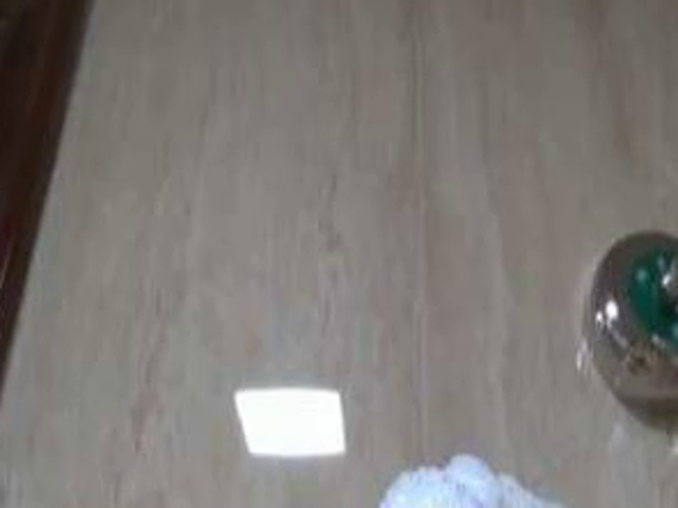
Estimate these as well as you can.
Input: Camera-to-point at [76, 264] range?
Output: 498 mm.
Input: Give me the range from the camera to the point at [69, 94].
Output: 566 mm.
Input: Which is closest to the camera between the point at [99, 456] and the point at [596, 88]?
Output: The point at [99, 456].
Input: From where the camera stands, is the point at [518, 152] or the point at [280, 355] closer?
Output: The point at [280, 355].
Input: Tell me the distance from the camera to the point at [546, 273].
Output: 481 mm.
